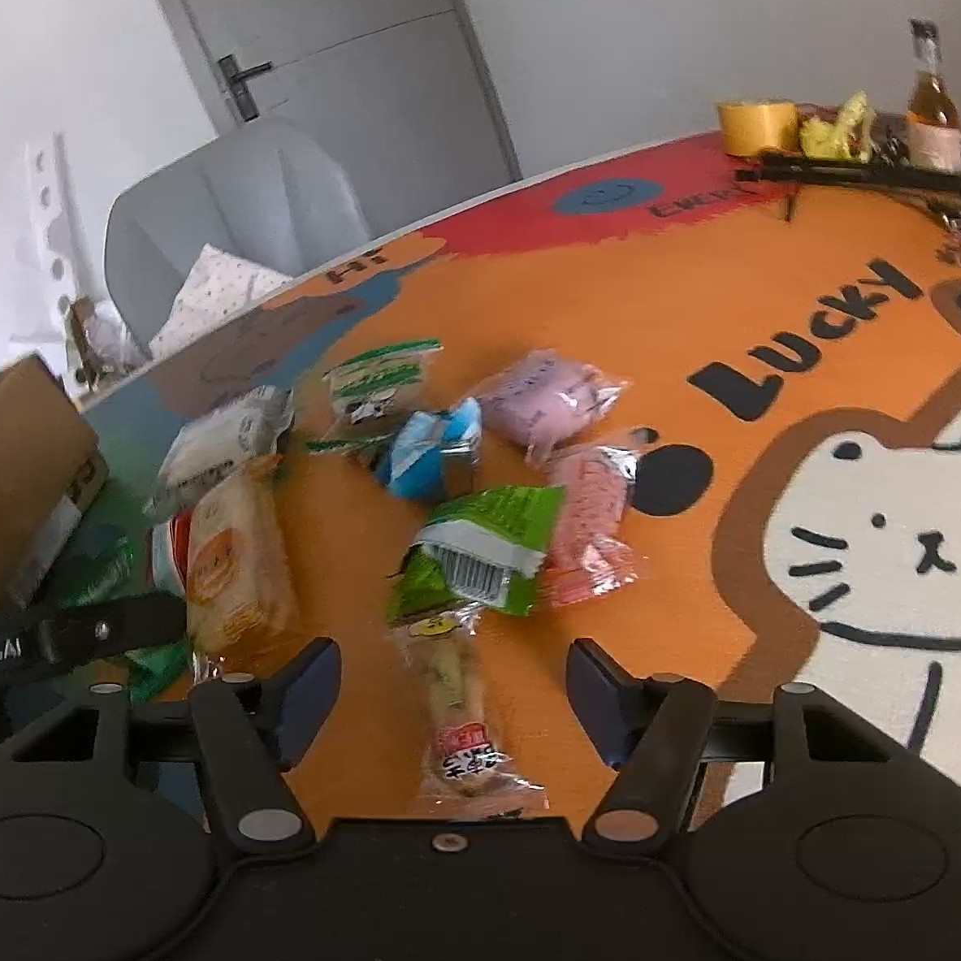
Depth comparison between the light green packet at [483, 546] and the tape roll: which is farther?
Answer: The tape roll.
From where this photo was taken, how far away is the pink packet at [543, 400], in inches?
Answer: 8.7 inches.
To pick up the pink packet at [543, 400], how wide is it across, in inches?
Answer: 1.7 inches.
